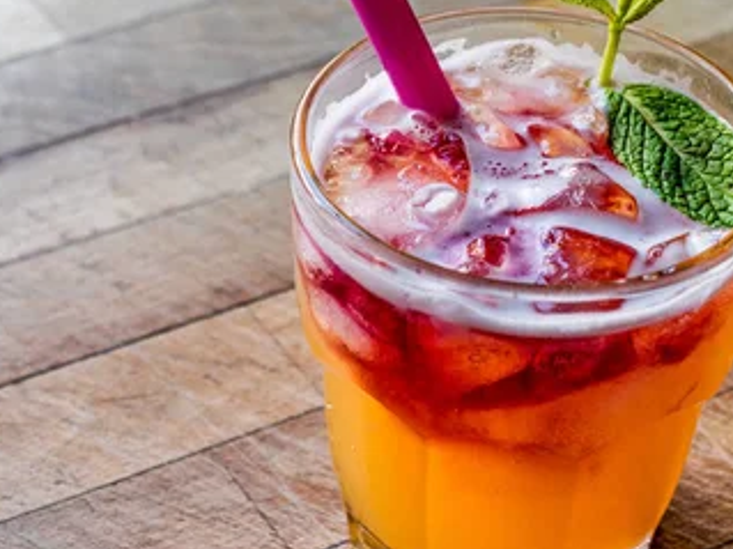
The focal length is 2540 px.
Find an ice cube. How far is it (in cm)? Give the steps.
Position in the image: (398, 180)
Opposite edges: (327, 191), (467, 168)
Size in pixels = √((467 - 327)² + (191 - 168)²) = 142 px
Physical size ≈ 2.5 cm
Distance = focal length × physical size / size in pixels = 2540 × 2.5 / 142 = 44.7 cm
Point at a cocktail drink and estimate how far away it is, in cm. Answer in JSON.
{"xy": [513, 313], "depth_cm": 41.5}
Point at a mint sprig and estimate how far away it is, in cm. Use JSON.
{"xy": [658, 111], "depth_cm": 44.4}
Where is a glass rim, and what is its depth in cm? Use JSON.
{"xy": [545, 288], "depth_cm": 41.0}
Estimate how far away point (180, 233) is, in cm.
57.1
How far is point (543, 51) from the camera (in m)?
0.473
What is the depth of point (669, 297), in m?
0.419
